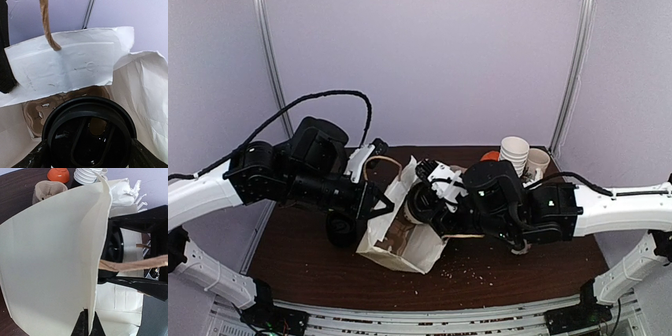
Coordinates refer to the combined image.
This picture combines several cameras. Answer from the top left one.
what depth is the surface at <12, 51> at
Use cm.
about 7.5 centimeters
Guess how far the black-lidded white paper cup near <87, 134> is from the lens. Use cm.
about 8.9 centimeters
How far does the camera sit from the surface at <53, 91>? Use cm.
about 9.9 centimeters
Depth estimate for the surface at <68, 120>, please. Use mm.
about 86 millimeters
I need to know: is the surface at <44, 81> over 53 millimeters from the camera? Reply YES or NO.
YES
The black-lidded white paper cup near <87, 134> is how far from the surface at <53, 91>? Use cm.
about 4.6 centimeters
